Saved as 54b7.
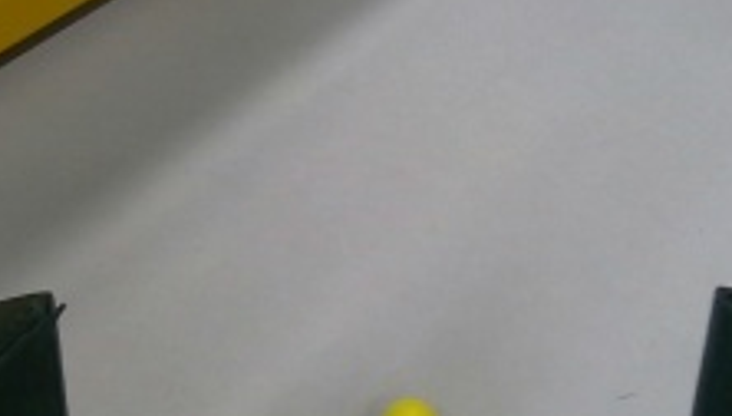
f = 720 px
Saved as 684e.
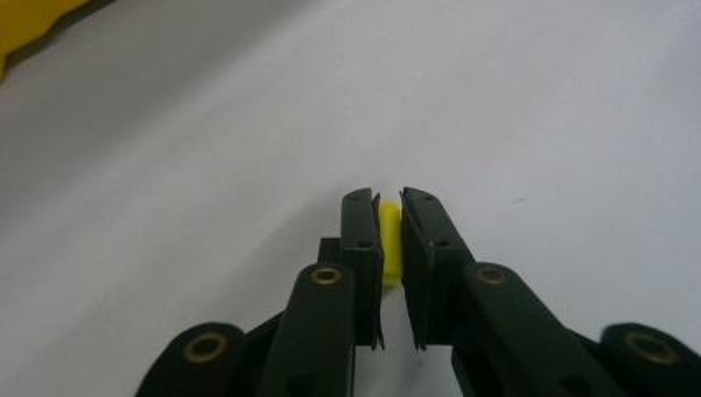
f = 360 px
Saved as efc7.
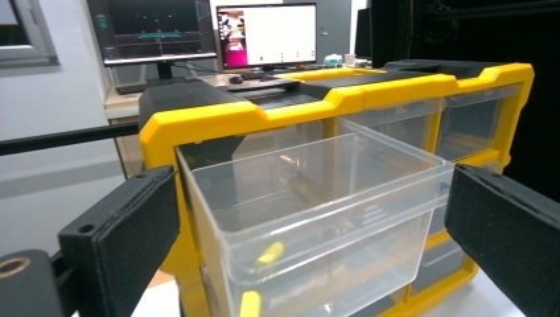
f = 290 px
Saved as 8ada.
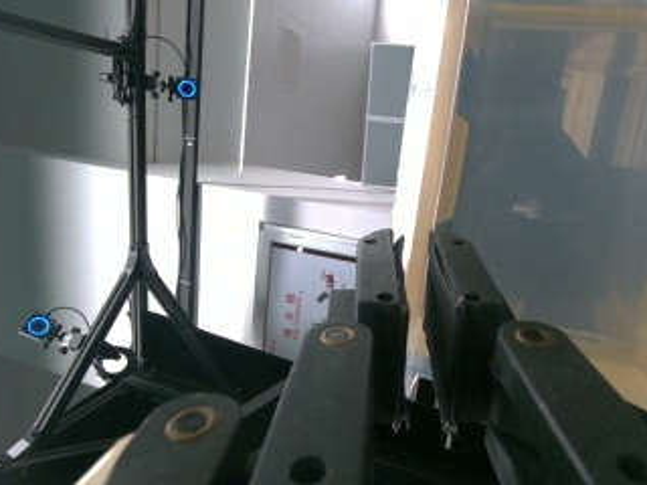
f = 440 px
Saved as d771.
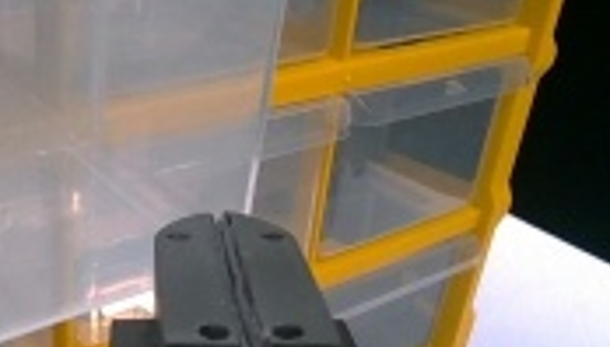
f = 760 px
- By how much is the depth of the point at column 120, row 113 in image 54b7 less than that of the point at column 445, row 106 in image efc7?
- 0.070 m
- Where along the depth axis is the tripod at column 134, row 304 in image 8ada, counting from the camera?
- around 1.505 m
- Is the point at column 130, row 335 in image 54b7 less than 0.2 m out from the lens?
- yes
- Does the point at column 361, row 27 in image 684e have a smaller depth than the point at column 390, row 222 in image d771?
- yes
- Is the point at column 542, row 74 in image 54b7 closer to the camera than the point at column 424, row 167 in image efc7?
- no
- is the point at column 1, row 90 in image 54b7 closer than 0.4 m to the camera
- yes
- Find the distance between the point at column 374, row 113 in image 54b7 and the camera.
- around 0.198 m
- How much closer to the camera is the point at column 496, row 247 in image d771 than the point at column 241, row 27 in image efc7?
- 1.041 m
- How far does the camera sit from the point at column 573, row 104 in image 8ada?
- around 0.163 m
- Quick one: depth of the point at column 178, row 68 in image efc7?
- around 1.770 m
